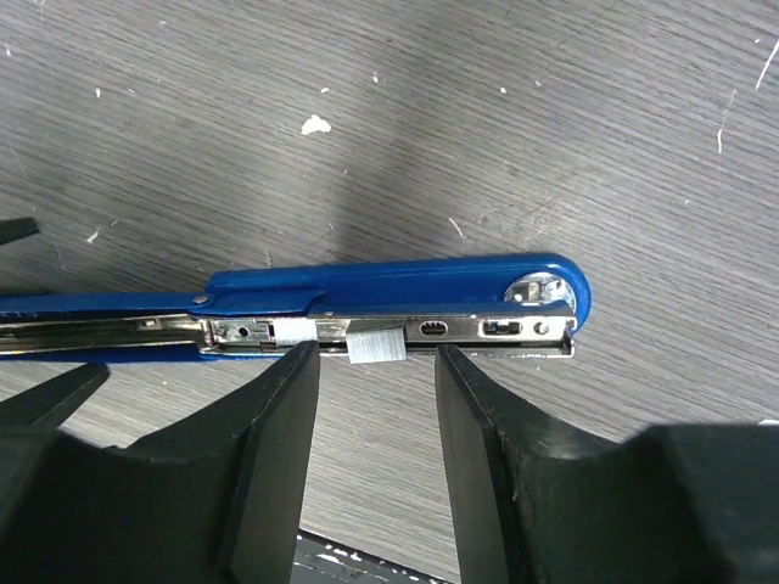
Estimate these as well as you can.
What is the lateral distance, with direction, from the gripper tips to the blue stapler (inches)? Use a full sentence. To line the gripper up with the blue stapler, it needs to move 2.0 inches right.
